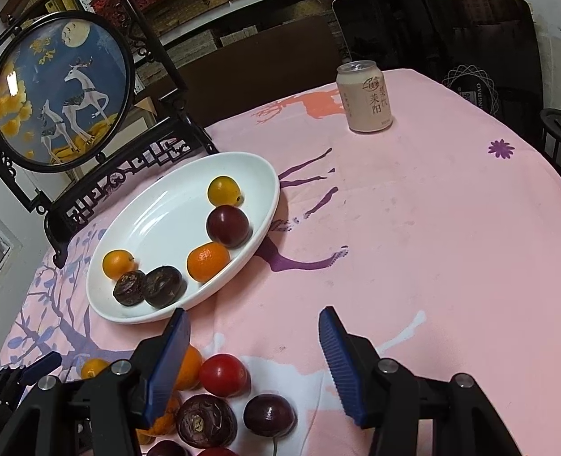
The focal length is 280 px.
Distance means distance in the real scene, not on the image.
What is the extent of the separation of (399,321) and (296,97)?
497 millimetres

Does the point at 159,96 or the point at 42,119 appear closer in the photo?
the point at 42,119

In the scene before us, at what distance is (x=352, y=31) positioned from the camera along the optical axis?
0.79 m

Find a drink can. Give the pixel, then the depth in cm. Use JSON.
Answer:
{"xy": [367, 96], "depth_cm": 30.7}

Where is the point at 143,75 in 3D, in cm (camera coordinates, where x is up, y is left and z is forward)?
(72.5, 61.8, 102.5)

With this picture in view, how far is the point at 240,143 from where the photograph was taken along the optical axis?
45.6 centimetres

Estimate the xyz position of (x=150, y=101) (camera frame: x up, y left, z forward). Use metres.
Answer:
(0.578, 0.566, 1.044)

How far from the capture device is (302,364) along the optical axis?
0.552ft

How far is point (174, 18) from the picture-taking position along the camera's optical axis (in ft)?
2.67

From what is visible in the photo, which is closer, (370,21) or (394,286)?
(394,286)

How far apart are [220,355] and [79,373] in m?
0.20

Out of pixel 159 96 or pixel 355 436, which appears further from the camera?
pixel 159 96

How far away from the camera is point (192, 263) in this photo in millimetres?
222

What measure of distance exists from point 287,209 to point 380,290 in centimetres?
13.4

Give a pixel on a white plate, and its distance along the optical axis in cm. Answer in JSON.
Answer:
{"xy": [273, 184], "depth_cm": 27.3}

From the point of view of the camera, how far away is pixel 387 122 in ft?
1.09

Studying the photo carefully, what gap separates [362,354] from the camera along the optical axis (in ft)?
0.27

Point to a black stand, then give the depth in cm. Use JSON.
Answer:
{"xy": [58, 89], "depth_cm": 31.9}

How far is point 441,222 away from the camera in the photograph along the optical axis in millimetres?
206

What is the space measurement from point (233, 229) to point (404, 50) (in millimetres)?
1132
